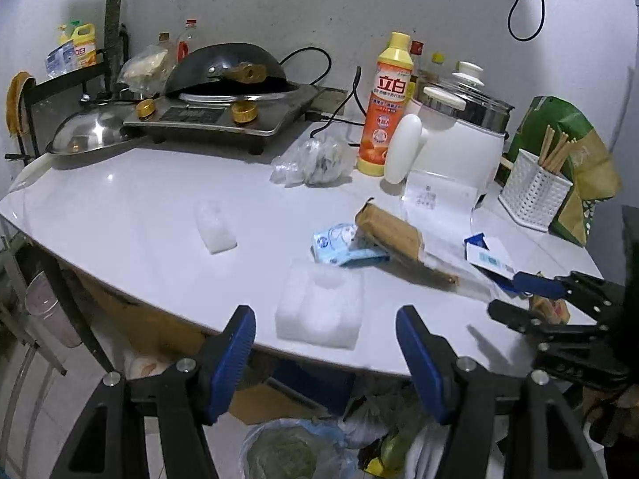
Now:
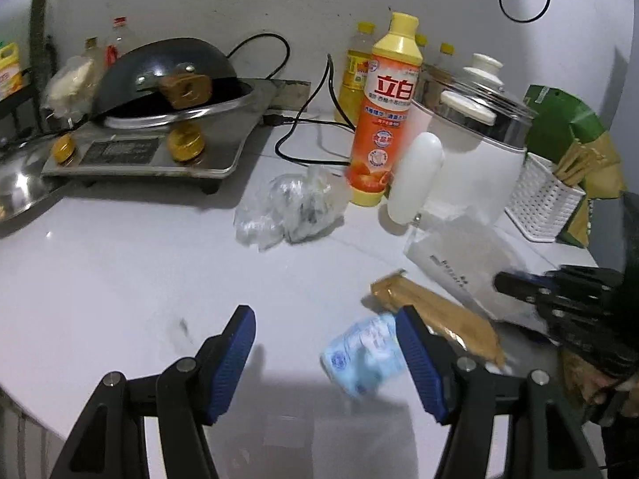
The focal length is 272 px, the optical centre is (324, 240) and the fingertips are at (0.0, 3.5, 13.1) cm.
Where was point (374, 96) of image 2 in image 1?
[377, 90]
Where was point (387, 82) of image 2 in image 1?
[385, 80]
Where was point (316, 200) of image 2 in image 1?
[326, 151]
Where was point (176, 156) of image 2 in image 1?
[235, 119]
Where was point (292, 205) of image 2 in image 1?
[311, 156]
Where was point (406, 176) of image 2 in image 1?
[395, 145]
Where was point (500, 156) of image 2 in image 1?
[478, 138]
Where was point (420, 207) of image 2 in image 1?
[407, 171]
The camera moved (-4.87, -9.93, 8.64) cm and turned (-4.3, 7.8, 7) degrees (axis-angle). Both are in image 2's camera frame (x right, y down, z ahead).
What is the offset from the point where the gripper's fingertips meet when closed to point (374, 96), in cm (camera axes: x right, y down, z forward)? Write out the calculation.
In image 1: (377, 90)
Lens distortion: significant, but it mostly cancels in the depth
Without the rotation = (377, 90) rotated by (4.3, -7.8, -7) degrees = (321, 61)
Shift in x = 321 − 374 = -53 px
Pixels from centre = 321 − 324 = -3 px
Depth = (focal length × move right − pixels from centre × move ahead) / shift = (272 × (-4.87) − (-3) × 8.64) / (-53) = (-1324.64 − (-25.92)) / (-53) = -1298.72 / (-53) = 24.5 cm
Right of the camera ≈ 5.0 cm
Down from the camera ≈ -14.7 cm
Offset = (right, down, depth) − fingertips = (5.0, -14.7, 24.5) − (0.0, 3.5, 13.1) = (5.0, -18.2, 11.4) cm
Is that point where the fingertips would close? no
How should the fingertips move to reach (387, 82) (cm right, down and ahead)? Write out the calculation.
In image 1: (385, 80)
Lens distortion: significant, but it mostly cancels in the depth
Without the rotation = (385, 80) rotated by (4.3, -7.8, -7) degrees = (327, 50)
Shift in x = 327 − 387 = -60 px
Pixels from centre = 327 − 324 = 3 px
Depth = (focal length × move right − pixels from centre × move ahead) / shift = (272 × (-4.87) − 3 × 8.64) / (-60) = (-1324.64 − 25.92) / (-60) = -1350.56 / (-60) = 22.5 cm
Right of the camera ≈ 6.1 cm
Down from the camera ≈ -15.2 cm
Offset = (right, down, depth) − fingertips = (6.1, -15.2, 22.5) − (0.0, 3.5, 13.1) = (6.1, -18.7, 9.4) cm
Is that point where the fingertips would close? no
